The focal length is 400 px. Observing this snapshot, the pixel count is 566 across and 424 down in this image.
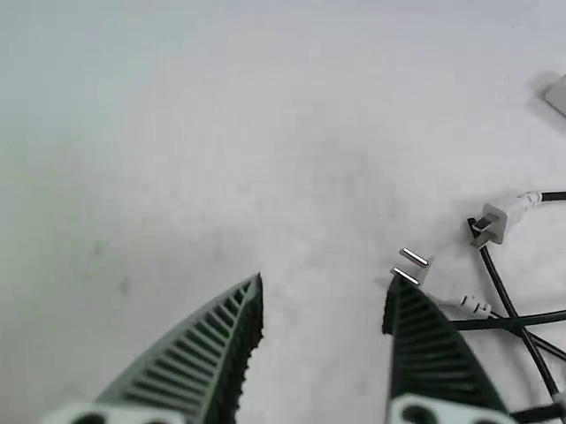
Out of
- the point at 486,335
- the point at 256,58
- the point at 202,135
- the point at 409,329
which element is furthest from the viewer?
the point at 256,58

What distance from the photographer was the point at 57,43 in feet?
0.93

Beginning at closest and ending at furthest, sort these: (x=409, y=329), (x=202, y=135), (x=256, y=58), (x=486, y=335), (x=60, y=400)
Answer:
(x=409, y=329)
(x=60, y=400)
(x=486, y=335)
(x=202, y=135)
(x=256, y=58)

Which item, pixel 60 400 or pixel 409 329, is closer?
pixel 409 329

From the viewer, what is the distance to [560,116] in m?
0.27

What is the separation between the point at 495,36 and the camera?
0.30 metres

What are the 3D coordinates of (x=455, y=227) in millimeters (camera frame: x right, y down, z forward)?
(100, 10, 235)

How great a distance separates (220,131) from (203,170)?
0.03 metres

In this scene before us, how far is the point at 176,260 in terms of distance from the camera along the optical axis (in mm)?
220

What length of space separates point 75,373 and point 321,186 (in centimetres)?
16.3

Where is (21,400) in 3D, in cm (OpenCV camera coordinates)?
(-12.4, 9.0, 18.9)

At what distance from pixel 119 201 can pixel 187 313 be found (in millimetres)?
78

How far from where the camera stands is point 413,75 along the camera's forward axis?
0.927ft

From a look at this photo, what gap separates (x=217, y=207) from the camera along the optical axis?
23.4 cm

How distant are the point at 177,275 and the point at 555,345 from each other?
20.3 centimetres

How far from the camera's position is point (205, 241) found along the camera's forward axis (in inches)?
8.87

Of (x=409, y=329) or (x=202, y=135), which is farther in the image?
(x=202, y=135)

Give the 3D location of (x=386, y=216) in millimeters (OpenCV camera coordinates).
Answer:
(61, 3, 236)

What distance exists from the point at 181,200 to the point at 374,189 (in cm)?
11.6

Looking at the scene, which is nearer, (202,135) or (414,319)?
(414,319)

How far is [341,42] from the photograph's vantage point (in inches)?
11.54

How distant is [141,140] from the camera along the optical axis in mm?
251

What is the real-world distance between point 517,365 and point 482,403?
156mm
